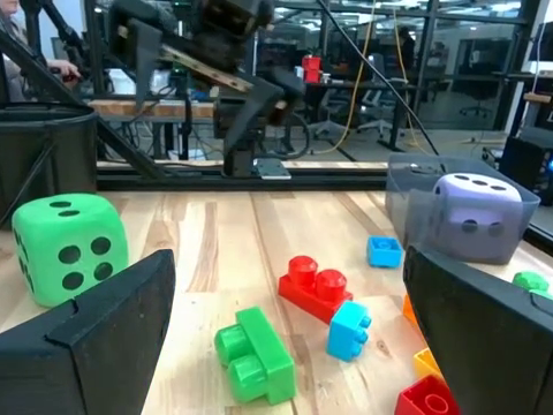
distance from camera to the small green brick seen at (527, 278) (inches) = 13.2
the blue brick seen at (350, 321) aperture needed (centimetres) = 2.9
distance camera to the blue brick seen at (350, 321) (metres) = 0.282
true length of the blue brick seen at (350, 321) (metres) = 0.044
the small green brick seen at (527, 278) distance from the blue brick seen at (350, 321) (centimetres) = 18.2
